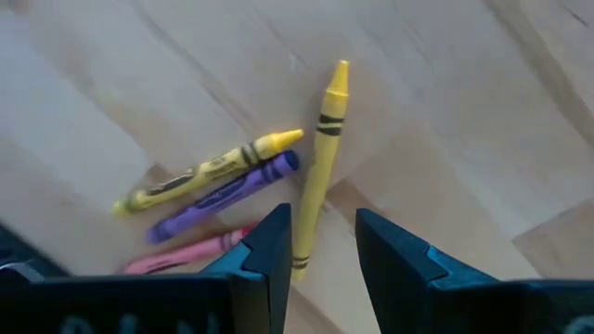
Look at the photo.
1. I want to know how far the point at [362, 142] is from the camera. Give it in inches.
4.3 inches
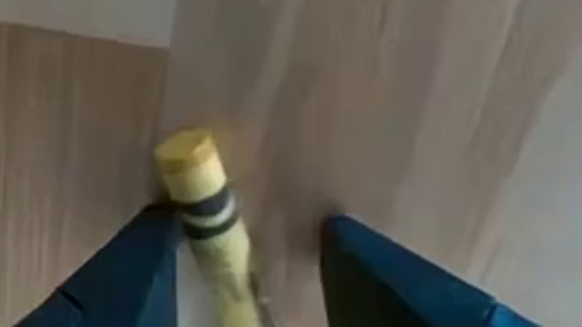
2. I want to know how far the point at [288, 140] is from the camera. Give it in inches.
4.1 inches
